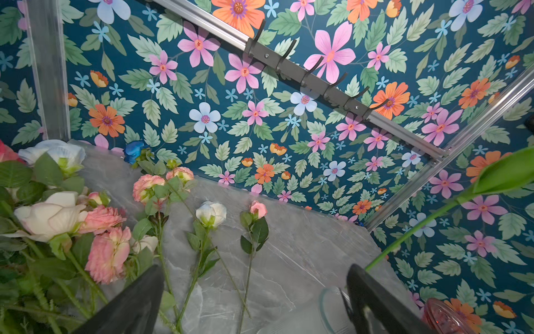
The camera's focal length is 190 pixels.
### Were the photo reflected across its horizontal midline, where would the close pink rosebud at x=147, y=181 end up, right or left?
left

### If this photo were mirrored left to right, would the close pink rosebud end up on the left half?
no

### If this image were displayed normally, would the pink rose at x=110, y=247 show up on the left or right half?
left

### In a re-render with exponential distance fog, which would show weaker contrast, the pink rose at x=110, y=247 or the close pink rosebud?
the close pink rosebud

